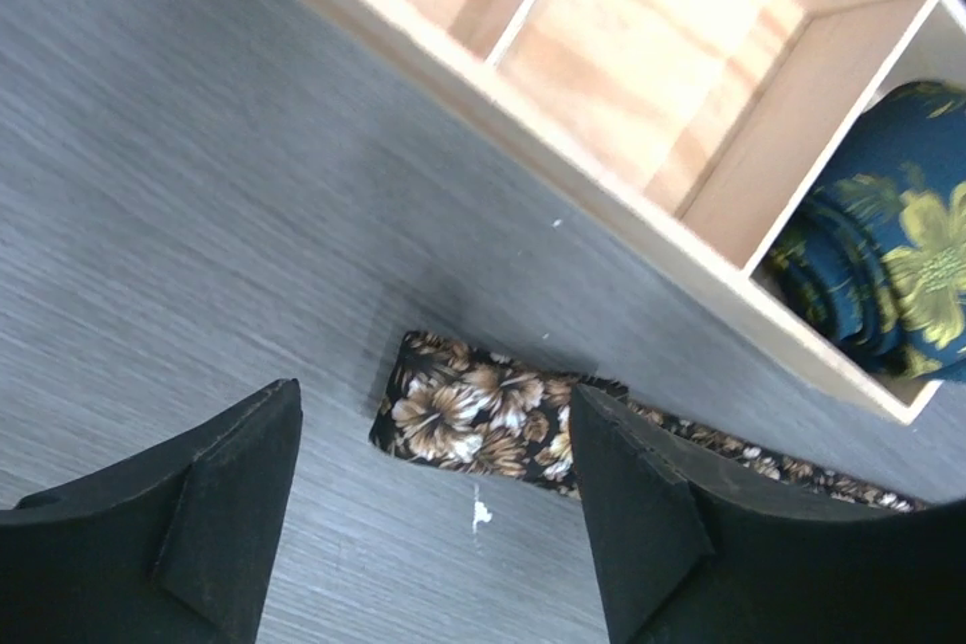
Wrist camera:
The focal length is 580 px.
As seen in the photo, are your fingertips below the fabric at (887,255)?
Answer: yes
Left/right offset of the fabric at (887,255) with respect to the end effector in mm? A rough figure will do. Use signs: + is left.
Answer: -144
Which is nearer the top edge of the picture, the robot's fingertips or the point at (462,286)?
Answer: the point at (462,286)
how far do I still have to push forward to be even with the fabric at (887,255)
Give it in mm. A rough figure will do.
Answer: 52
